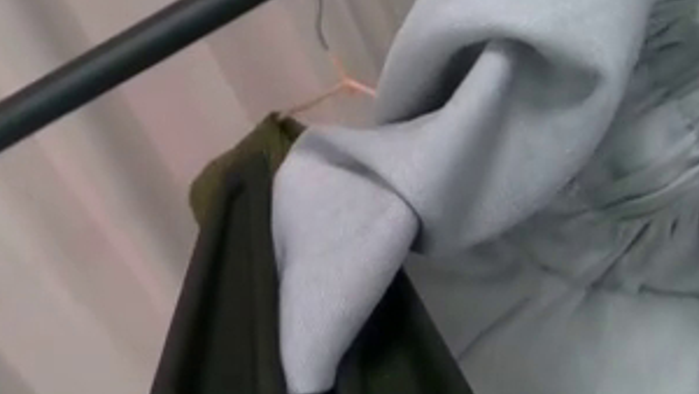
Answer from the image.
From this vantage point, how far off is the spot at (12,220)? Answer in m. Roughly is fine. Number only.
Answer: 1.09
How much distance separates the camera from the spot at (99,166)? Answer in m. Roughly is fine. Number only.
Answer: 1.10
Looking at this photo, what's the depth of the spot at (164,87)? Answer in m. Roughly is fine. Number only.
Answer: 1.08
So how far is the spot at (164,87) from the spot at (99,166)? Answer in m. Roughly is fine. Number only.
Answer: 0.16
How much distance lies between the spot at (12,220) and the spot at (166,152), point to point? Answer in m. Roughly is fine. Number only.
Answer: 0.26
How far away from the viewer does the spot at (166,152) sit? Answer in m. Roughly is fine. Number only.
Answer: 1.14
